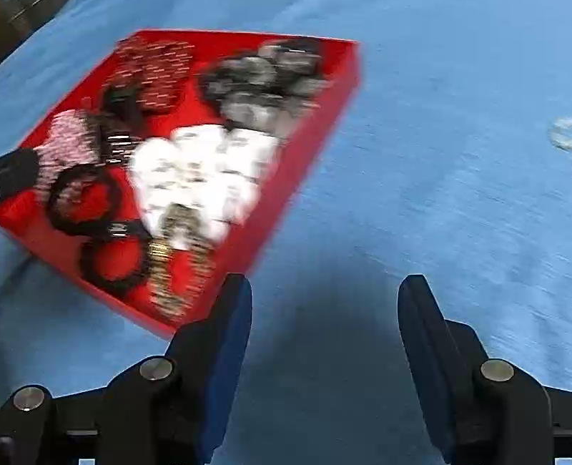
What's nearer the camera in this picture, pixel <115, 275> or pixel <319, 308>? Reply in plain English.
Of pixel <115, 275> and pixel <319, 308>, the lower depth value goes to pixel <319, 308>.
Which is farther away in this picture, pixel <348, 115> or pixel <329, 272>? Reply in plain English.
Between pixel <348, 115> and pixel <329, 272>, the greater distance from the camera belongs to pixel <348, 115>.
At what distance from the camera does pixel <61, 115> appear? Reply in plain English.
Pixel <61, 115> is at a depth of 32.3 cm.
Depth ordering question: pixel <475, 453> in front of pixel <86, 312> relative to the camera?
Yes
